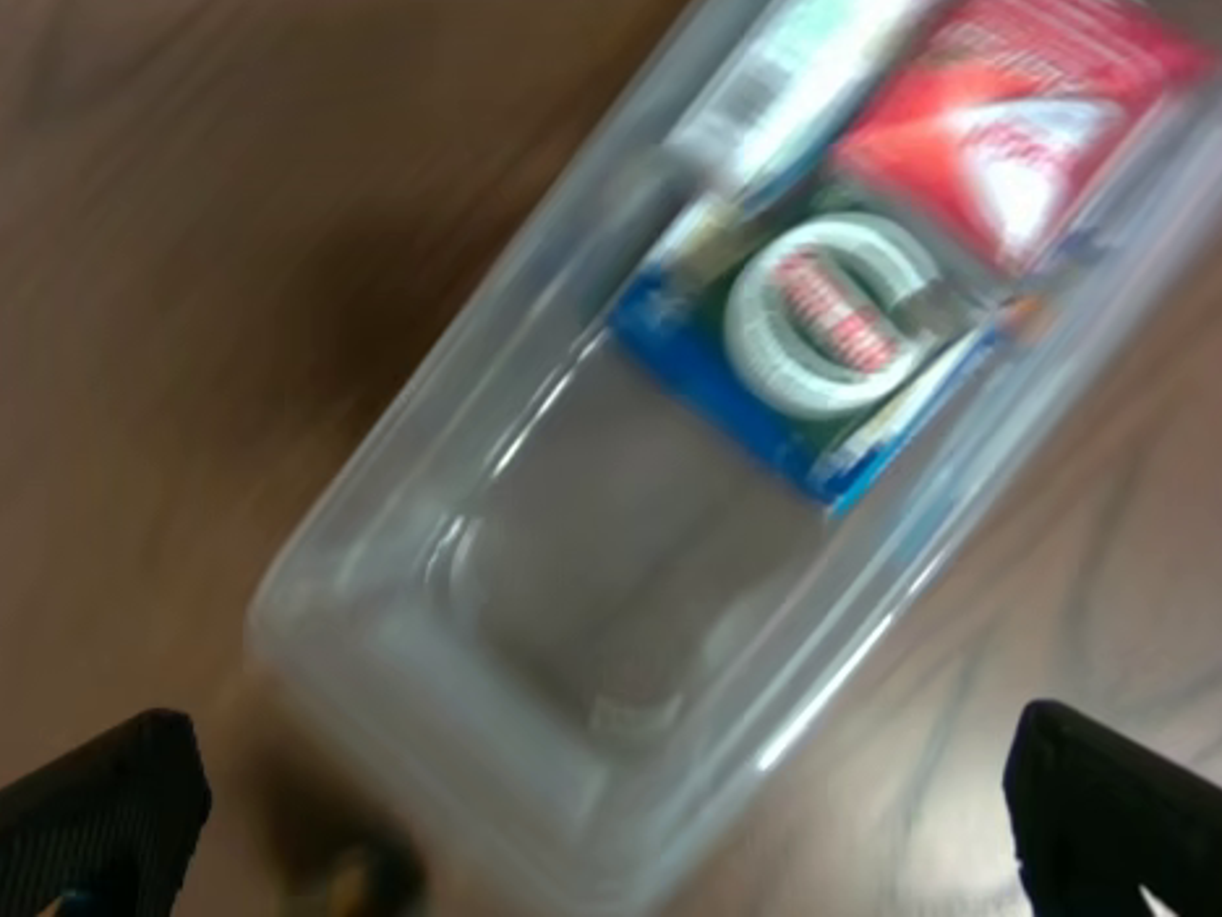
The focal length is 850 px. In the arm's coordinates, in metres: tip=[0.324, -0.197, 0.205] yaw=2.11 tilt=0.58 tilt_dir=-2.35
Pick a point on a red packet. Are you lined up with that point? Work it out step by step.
Red packet: pixel (1050, 77)
Spot straight below the gripper: (676, 604)
Gap right in the image ≈ 0.106 m
Gap up in the image ≈ 0.148 m
Image right, in the arm's axes = (cos(yaw), sin(yaw)) = (cos(2.11), sin(2.11)) = (-0.513, 0.858)
Image up, in the arm's axes = (-sin(yaw), cos(yaw)) = (-0.858, -0.513)
Move = gap right × image right + gap up × image up = 0.106 × (-0.513, 0.858) + 0.148 × (-0.858, -0.513) = (-0.181, 0.015) m
Target = tip + move = (0.324, -0.197) + (-0.181, 0.015) = (0.143, -0.182) m
Distance to move = √((-0.181)² + 0.015²) = 0.182 m
Lined up (within 0.02 m)? 0.182 ≥ 0.02, so no
